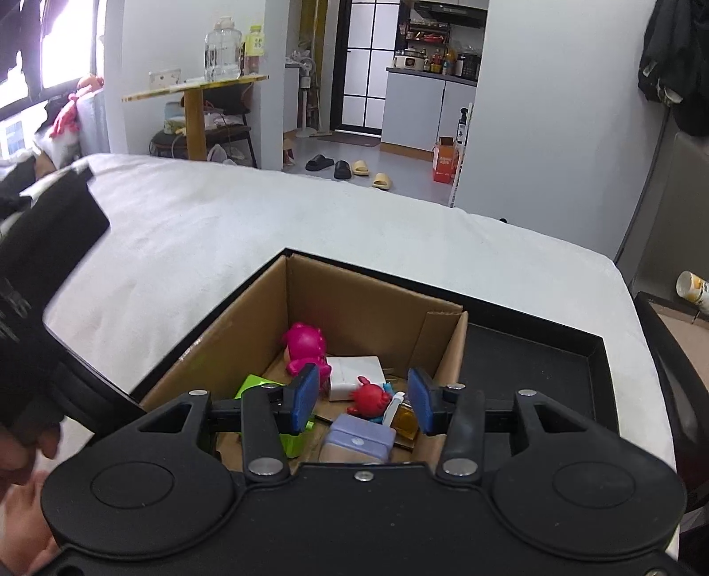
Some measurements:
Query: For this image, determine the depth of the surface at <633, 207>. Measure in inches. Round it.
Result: 47
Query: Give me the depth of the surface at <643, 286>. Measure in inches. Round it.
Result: 22
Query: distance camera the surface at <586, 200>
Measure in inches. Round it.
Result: 51
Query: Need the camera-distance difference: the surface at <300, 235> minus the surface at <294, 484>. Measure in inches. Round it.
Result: 19
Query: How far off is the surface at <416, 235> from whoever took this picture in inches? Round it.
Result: 22
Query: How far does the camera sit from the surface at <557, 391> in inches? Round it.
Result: 12
